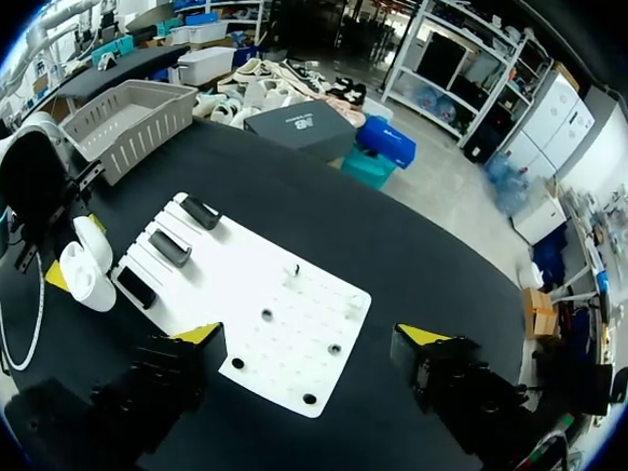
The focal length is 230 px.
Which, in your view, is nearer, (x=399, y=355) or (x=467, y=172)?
(x=399, y=355)

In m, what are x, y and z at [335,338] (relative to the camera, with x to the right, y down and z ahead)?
(0.023, 0.112, 0.228)

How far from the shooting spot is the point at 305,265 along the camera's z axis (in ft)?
0.878

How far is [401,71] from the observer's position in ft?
7.245

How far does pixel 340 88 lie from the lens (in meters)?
1.040

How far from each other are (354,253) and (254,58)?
3.465ft

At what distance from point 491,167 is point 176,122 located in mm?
3108

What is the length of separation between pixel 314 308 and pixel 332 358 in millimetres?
59

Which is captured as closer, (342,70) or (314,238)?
(314,238)

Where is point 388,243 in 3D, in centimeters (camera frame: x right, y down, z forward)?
(11.0, 1.1, 32.1)

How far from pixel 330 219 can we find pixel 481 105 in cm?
295.9

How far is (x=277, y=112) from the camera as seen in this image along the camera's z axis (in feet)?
2.150

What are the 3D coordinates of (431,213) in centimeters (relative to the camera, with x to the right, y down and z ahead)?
(88.5, -17.3, 155.8)

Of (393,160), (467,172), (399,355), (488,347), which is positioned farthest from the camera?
(467,172)

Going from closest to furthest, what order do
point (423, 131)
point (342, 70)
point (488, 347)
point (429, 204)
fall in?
point (488, 347) < point (429, 204) < point (423, 131) < point (342, 70)

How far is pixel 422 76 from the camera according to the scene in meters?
1.986

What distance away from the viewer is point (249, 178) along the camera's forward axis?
0.333 m

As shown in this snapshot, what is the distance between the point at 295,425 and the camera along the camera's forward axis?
6.91 inches

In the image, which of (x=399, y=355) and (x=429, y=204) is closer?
(x=399, y=355)

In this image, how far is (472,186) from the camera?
1953 mm

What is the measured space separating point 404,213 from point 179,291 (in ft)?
1.144

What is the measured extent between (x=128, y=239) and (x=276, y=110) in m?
0.603

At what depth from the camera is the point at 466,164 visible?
2.191 m
